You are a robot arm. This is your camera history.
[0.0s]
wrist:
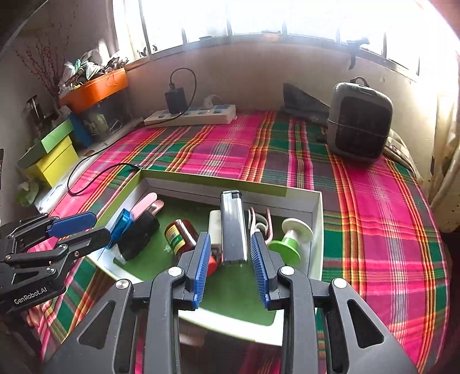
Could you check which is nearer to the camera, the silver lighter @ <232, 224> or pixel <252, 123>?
The silver lighter @ <232, 224>.

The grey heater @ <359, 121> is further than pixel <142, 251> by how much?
2.9 cm.

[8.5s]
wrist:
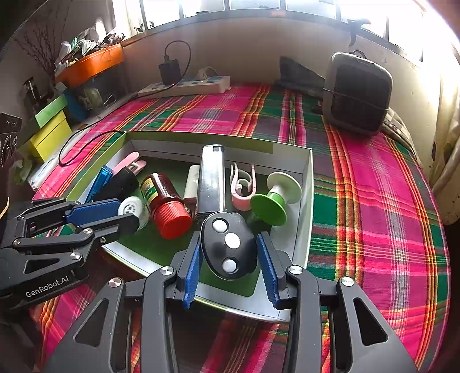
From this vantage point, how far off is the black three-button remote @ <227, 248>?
10.7 cm.

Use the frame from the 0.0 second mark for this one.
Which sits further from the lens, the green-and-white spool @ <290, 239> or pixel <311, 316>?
The green-and-white spool @ <290, 239>.

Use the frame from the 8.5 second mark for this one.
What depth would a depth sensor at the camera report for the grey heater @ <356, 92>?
18.4 cm.

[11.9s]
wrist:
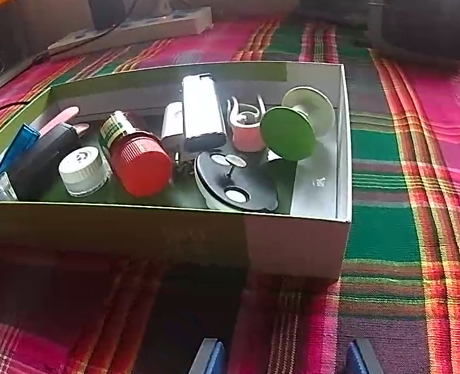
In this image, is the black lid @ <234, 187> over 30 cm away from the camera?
No.

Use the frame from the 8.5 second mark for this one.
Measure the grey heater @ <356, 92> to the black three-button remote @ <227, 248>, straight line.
28.2 cm.

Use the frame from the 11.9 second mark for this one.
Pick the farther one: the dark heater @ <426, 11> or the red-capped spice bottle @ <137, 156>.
The dark heater.

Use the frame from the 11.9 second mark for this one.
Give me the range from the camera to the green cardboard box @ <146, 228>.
13.9 cm.

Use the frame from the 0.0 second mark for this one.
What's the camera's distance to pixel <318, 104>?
33.9 cm.

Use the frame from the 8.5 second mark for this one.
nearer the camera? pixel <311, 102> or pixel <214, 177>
Pixel <214, 177>.

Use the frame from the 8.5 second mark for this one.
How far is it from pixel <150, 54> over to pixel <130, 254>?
58.7 cm.

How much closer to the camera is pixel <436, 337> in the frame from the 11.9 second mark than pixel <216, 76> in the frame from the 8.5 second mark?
26.9 cm.

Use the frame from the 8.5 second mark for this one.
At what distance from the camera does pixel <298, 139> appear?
22.6 cm.

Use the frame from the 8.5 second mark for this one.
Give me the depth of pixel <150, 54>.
39.5 cm.

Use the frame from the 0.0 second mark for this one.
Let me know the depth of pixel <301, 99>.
36.2 cm.

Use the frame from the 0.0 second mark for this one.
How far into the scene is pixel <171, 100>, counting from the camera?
40.0 cm.

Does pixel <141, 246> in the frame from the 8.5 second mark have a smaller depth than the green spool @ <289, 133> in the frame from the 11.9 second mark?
Yes.

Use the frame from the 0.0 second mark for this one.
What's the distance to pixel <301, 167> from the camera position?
25.7 cm.

